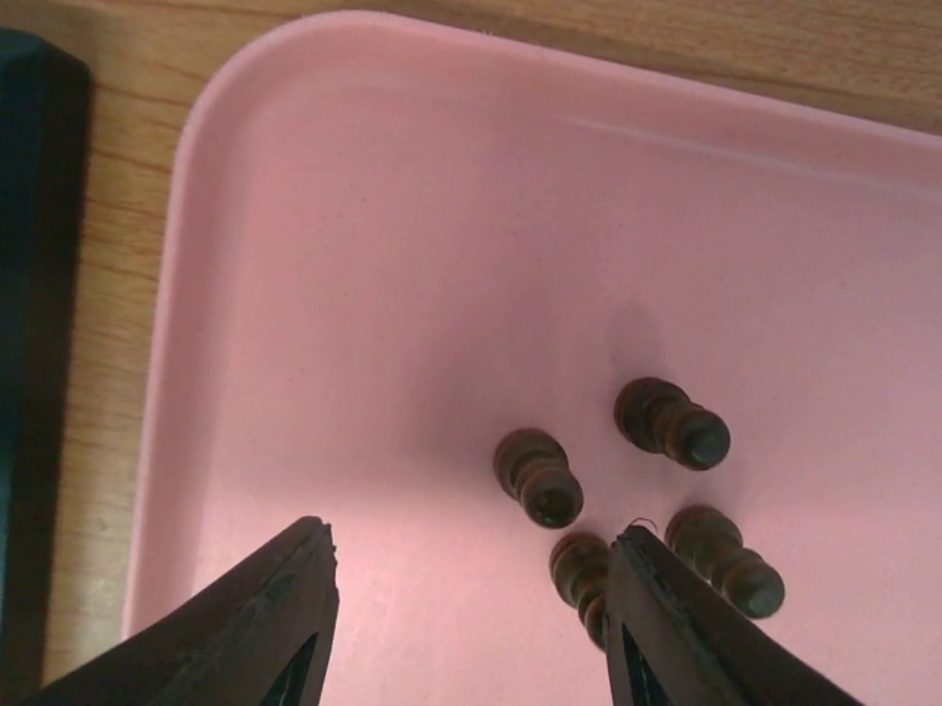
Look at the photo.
### Find the distance between the tray at <443, 234> and the camera.
Around 119 mm.

### please estimate depth for the dark pawn at <658, 418>
110 mm from the camera.

### What's the minimum gripper opening that fits around the dark pawn at <658, 418>?
The dark pawn at <658, 418>: about 12 mm.

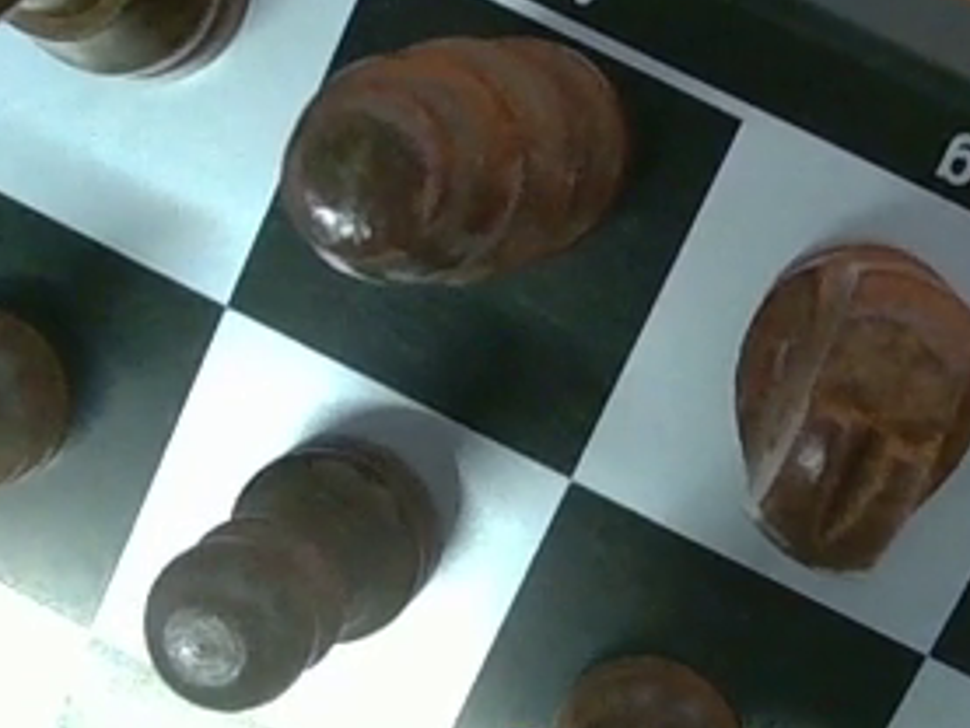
### Find the distance between the dark pawn at <330, 540> and the camera.
Around 98 mm.

